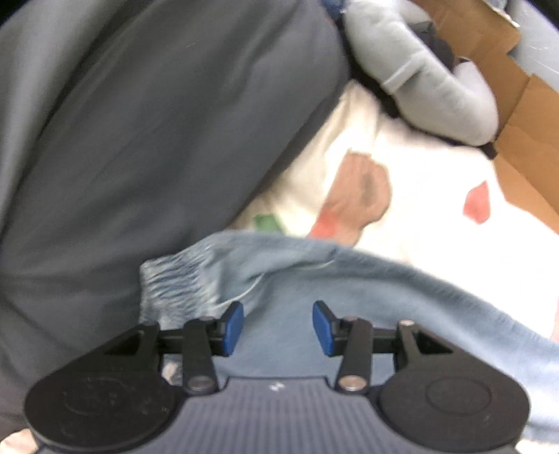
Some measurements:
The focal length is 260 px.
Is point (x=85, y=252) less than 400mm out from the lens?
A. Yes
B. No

A

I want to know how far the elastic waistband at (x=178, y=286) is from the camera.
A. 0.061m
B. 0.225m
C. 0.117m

B

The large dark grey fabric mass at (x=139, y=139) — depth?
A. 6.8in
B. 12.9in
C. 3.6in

A

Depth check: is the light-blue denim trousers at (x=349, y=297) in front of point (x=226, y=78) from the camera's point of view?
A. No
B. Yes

A

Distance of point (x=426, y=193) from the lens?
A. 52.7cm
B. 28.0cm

B

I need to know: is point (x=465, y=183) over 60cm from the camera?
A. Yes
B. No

B

